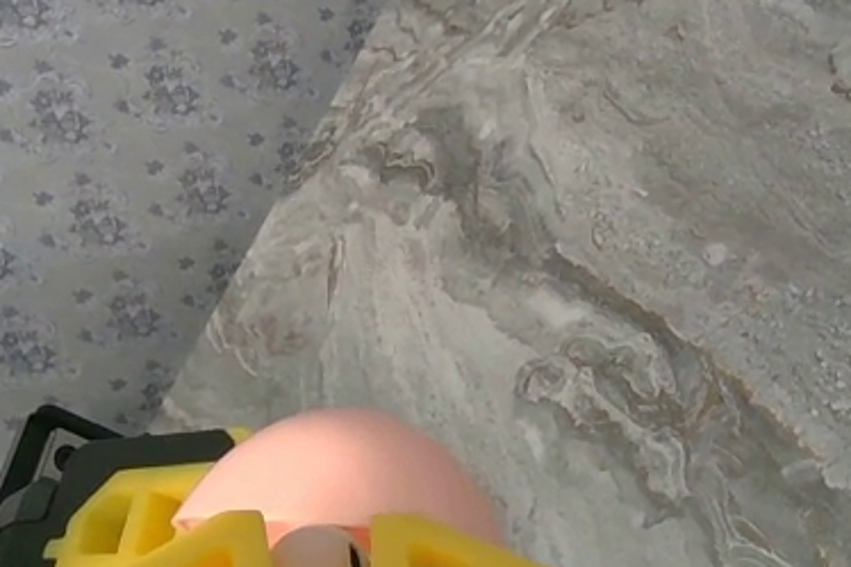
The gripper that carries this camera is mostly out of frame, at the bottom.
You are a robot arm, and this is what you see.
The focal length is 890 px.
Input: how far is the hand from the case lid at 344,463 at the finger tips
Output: 0.6 inches
